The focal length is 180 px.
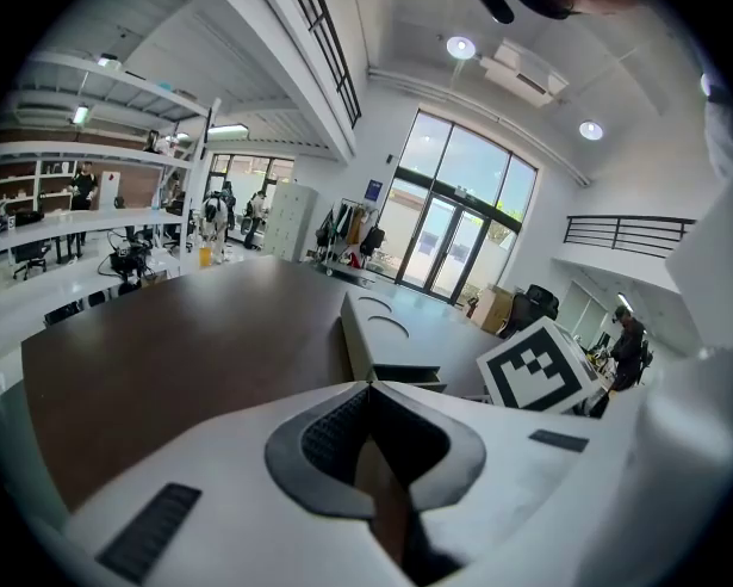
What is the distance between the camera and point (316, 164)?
12.123ft

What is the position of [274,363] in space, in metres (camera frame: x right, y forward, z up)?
(-0.137, 0.242, -0.104)

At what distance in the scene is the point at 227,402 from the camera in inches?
6.14

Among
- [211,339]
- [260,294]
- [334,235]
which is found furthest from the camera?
[334,235]

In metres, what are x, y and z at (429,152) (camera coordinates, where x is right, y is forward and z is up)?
(1.544, 3.578, 3.481)

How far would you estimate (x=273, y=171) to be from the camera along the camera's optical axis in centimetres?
396.1

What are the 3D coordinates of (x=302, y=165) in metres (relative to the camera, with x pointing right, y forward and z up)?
(-1.593, 3.721, 3.160)

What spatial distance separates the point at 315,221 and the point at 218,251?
88.70 inches

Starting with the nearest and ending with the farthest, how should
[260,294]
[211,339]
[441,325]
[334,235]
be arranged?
[211,339]
[260,294]
[441,325]
[334,235]

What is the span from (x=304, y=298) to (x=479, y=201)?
16.497ft

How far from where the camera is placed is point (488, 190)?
3.645m

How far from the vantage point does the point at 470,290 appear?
14.458ft

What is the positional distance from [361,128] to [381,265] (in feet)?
11.455

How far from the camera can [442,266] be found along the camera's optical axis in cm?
441.9

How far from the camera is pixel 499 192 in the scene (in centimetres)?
357.4

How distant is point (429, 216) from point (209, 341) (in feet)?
15.593

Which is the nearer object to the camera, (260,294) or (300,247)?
(260,294)

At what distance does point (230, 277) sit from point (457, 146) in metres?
5.421

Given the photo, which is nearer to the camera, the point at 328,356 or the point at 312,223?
the point at 328,356

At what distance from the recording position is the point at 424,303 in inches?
155.01

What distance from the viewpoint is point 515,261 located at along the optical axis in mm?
3757

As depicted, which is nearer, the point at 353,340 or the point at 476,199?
the point at 353,340

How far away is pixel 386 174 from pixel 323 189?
4.995 ft
